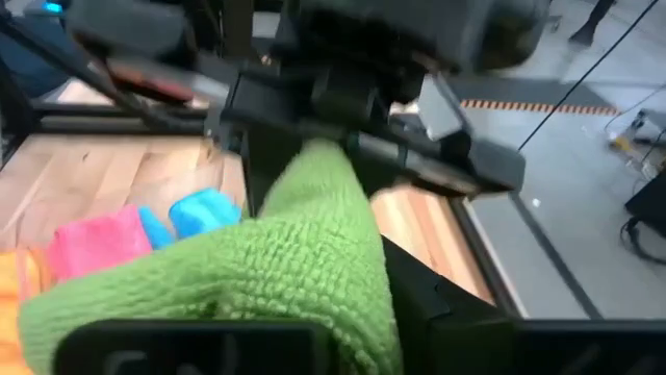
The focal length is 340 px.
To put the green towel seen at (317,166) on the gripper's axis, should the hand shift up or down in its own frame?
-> up
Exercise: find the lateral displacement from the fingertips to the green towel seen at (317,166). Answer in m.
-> 0.014 m left
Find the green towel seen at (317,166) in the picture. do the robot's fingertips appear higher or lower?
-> lower
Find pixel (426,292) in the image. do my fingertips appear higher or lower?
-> higher
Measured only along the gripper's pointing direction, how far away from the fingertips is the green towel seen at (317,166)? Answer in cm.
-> 0.8 cm
